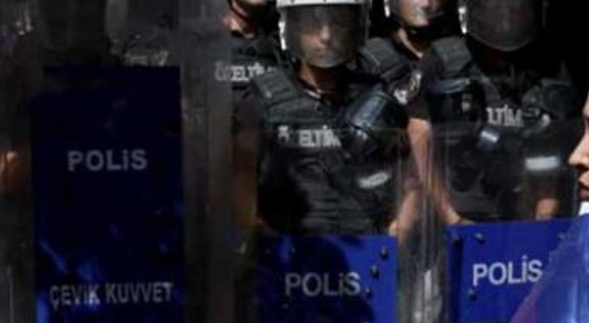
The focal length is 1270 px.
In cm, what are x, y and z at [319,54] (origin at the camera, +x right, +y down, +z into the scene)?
(9, -40, 482)

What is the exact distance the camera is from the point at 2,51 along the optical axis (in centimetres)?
407

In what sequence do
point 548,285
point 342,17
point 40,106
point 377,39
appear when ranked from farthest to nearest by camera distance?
1. point 377,39
2. point 342,17
3. point 40,106
4. point 548,285

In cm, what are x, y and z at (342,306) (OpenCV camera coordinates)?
(16, 50, 438)

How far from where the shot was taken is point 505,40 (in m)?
4.92

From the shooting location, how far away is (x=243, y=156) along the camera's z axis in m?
4.37

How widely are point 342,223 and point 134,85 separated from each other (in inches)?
34.5

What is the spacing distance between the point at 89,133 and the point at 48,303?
1.89 feet

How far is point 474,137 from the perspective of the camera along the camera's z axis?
4391mm

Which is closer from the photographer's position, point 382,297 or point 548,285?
point 548,285

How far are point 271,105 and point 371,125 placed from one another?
17.3 inches

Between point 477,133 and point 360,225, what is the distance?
0.51m

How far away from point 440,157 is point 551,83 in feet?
2.19

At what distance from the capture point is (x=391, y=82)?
5.37 m

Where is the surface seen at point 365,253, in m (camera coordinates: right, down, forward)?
(0.24, 0.31, 4.38)

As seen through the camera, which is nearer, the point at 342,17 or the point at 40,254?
the point at 40,254

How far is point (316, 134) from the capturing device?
14.5 feet

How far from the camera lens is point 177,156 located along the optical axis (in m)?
4.15

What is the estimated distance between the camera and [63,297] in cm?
411

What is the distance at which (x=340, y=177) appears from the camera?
441 centimetres

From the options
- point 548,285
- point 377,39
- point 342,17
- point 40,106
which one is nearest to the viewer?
point 548,285

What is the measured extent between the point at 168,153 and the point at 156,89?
0.69 feet

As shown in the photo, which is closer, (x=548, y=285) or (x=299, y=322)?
(x=548, y=285)
